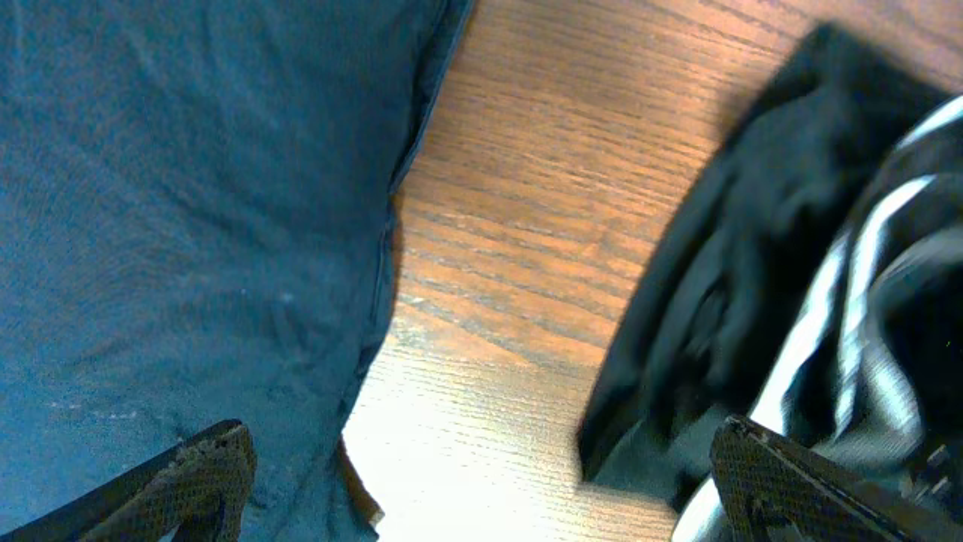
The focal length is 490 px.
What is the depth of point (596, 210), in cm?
25.6
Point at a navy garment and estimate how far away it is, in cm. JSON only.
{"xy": [212, 121], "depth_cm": 17.4}
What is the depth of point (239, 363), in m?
0.191
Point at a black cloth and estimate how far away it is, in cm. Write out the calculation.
Pixel: (774, 196)
Edges: (603, 484), (876, 53)
Size in pixels = √((876 − 603)² + (484 − 53)²) = 510 px
Physical size ≈ 27.9 cm
Distance from the camera = focal length × physical size / size in pixels = 490 × 27.9 / 510 = 26.8 cm
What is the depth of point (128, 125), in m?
0.162
